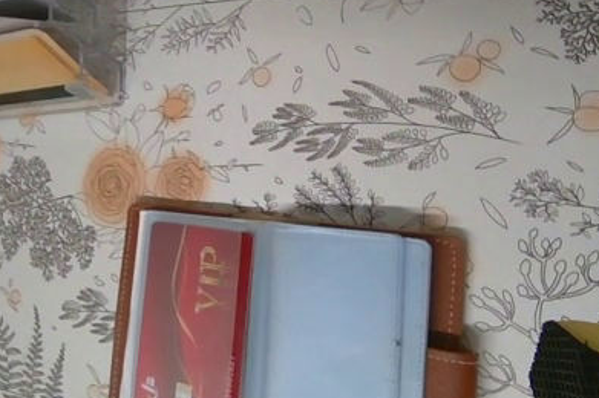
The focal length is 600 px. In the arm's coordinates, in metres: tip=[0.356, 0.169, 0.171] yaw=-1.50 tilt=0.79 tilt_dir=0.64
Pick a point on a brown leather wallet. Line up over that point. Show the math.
Brown leather wallet: at (451, 368)
Going straight down, the gripper lands at: (441, 290)
Gap right in the picture ≈ 0.002 m
Gap up in the picture ≈ -0.027 m
Picture right, in the arm's axes = (cos(yaw), sin(yaw)) = (cos(-1.50), sin(-1.50)) = (0.071, -0.997)
Picture up, in the arm's axes = (-sin(yaw), cos(yaw)) = (0.997, 0.071)
Move = gap right × picture right + gap up × picture up = 0.002 × (0.071, -0.997) + (-0.027) × (0.997, 0.071) = (-0.027, -0.004) m
New position = tip + move = (0.356, 0.169) + (-0.027, -0.004) = (0.329, 0.165) m
Distance to move = √((-0.027)² + (-0.004)²) = 0.027 m
Lined up before moving (within 0.02 m)? 0.027 ≥ 0.02, so no
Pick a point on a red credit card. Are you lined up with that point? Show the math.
Red credit card: at (199, 265)
Going straight down, the gripper lands at: (441, 290)
Gap right in the picture ≈ -0.104 m
Gap up in the picture ≈ 0.009 m
Picture right, in the arm's axes = (cos(yaw), sin(yaw)) = (cos(-1.50), sin(-1.50)) = (0.071, -0.997)
Picture up, in the arm's axes = (-sin(yaw), cos(yaw)) = (0.997, 0.071)
Move = gap right × picture right + gap up × picture up = -0.104 × (0.071, -0.997) + 0.009 × (0.997, 0.071) = (0.002, 0.104) m
New position = tip + move = (0.356, 0.169) + (0.002, 0.104) = (0.358, 0.273) m
Distance to move = √(0.002² + 0.104²) = 0.104 m
Lined up (within 0.02 m)? 0.104 ≥ 0.02, so no
